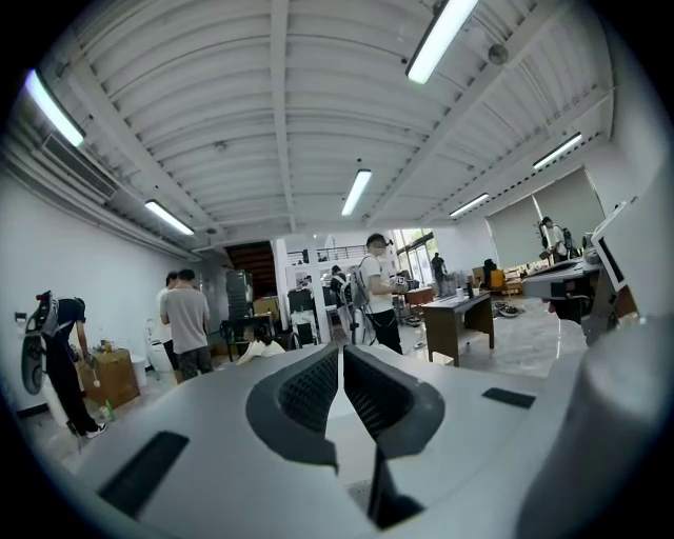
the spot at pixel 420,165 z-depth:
6.3 feet
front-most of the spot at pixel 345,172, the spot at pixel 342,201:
the spot at pixel 345,172
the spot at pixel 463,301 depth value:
4.5 feet
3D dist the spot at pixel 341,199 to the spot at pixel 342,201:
0.3 feet
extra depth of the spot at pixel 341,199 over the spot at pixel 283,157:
4.6 feet
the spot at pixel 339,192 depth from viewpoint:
8.9 feet
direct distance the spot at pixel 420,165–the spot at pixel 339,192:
4.6 feet
